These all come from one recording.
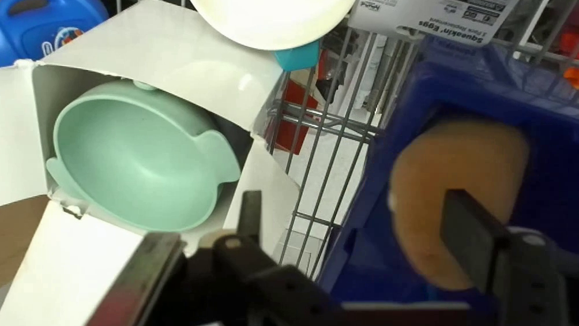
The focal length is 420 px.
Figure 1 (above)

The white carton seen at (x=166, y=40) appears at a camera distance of 31 cm.
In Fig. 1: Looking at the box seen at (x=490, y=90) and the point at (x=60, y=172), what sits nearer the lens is the box seen at (x=490, y=90).
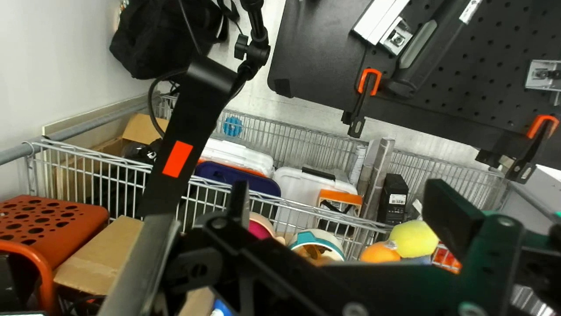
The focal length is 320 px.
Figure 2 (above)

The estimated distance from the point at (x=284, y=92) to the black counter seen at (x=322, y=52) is 9 cm.
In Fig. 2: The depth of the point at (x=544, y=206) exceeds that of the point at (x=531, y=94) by 53 cm.
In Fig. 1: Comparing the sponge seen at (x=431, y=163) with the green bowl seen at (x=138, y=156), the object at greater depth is the green bowl.
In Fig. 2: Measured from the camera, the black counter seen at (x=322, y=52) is 52 cm away.
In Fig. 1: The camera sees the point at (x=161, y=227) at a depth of 32 cm.
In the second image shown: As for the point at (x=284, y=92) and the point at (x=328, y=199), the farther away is the point at (x=328, y=199).
